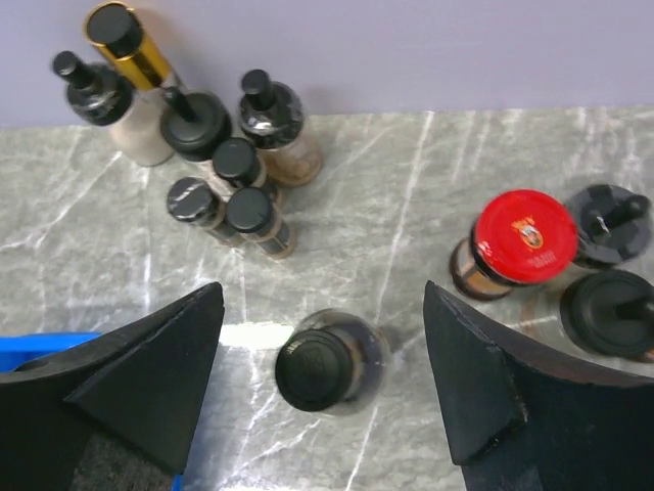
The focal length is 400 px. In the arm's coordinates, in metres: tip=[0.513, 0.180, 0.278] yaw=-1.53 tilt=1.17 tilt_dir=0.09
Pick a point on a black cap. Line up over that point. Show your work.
Black cap: pixel (314, 365)
Going straight down, the gripper lands at: (364, 336)
Offset right in the image ≈ -0.005 m
Offset up in the image ≈ -0.026 m
Image right, in the arm's axes = (cos(yaw), sin(yaw)) = (cos(-1.53), sin(-1.53)) = (0.041, -0.999)
Image up, in the arm's axes = (-sin(yaw), cos(yaw)) = (0.999, 0.041)
Move = offset right * image right + offset up * image up = -0.005 * (0.041, -0.999) + (-0.026) * (0.999, 0.041) = (-0.026, 0.004) m
New position = tip + move = (0.513, 0.180) + (-0.026, 0.004) = (0.487, 0.184) m
Distance to move = sqrt((-0.026)^2 + 0.004^2) = 0.026 m
Lined up before moving (within 0.02 m)? 0.026 >= 0.02, so no
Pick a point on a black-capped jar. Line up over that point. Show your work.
Black-capped jar: pixel (252, 214)
Going straight down, the gripper lands at: (364, 336)
Offset right in the image ≈ -0.083 m
Offset up in the image ≈ 0.092 m
Image right, in the arm's axes = (cos(yaw), sin(yaw)) = (cos(-1.53), sin(-1.53)) = (0.041, -0.999)
Image up, in the arm's axes = (-sin(yaw), cos(yaw)) = (0.999, 0.041)
Move = offset right * image right + offset up * image up = -0.083 * (0.041, -0.999) + 0.092 * (0.999, 0.041) = (0.089, 0.087) m
New position = tip + move = (0.513, 0.180) + (0.089, 0.087) = (0.602, 0.267) m
Distance to move = sqrt(0.089^2 + 0.087^2) = 0.124 m
Lined up before moving (within 0.02 m)? 0.124 >= 0.02, so no
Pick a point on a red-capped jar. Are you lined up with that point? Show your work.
Red-capped jar: pixel (521, 242)
Going straight down, the gripper lands at: (364, 336)
Offset right in the image ≈ 0.115 m
Offset up in the image ≈ 0.053 m
Image right, in the arm's axes = (cos(yaw), sin(yaw)) = (cos(-1.53), sin(-1.53)) = (0.041, -0.999)
Image up, in the arm's axes = (-sin(yaw), cos(yaw)) = (0.999, 0.041)
Move = offset right * image right + offset up * image up = 0.115 * (0.041, -0.999) + 0.053 * (0.999, 0.041) = (0.058, -0.113) m
New position = tip + move = (0.513, 0.180) + (0.058, -0.113) = (0.571, 0.067) m
Distance to move = sqrt(0.058^2 + (-0.113)^2) = 0.127 m
Lined up (within 0.02 m)? 0.127 >= 0.02, so no
